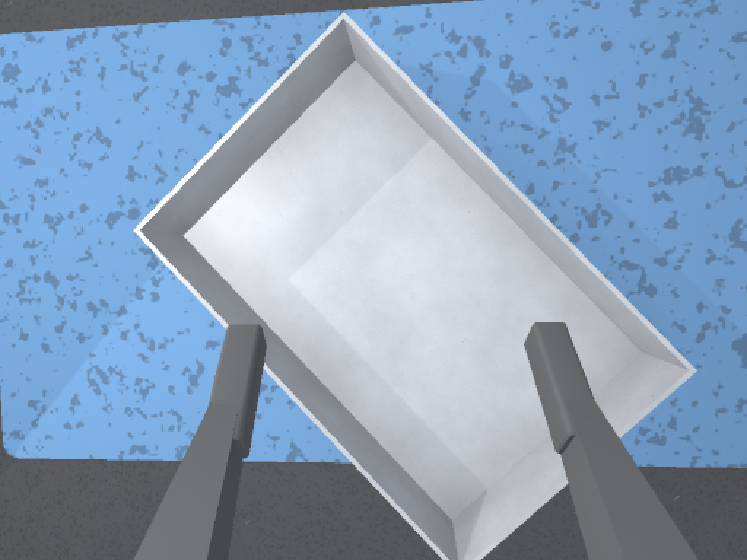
> Should the TCP slide left or right to align with the bin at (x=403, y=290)?
a. left
b. right
b
> how much to nudge the hand left or right for the point at (x=324, y=410)
a. right: 3.6 centimeters
b. left: 3.6 centimeters
b
> Is the point at (x=420, y=222) left or right of the gripper, and by how much?
a. right: 3.1 centimeters
b. left: 3.1 centimeters
a
